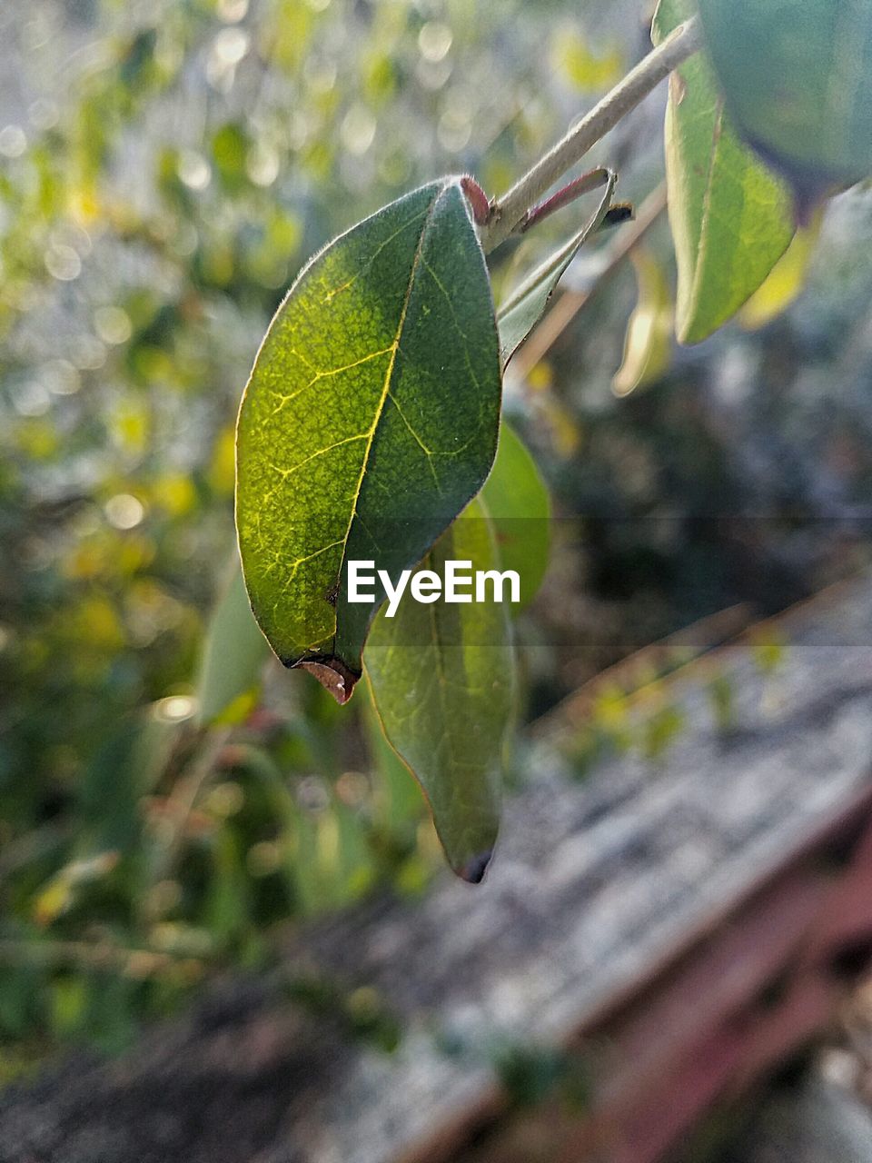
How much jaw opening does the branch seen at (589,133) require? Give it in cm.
0.3
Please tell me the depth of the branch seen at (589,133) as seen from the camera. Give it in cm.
12.3
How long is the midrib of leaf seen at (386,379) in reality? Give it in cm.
4.8
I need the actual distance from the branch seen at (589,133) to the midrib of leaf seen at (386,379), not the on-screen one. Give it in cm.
3.3
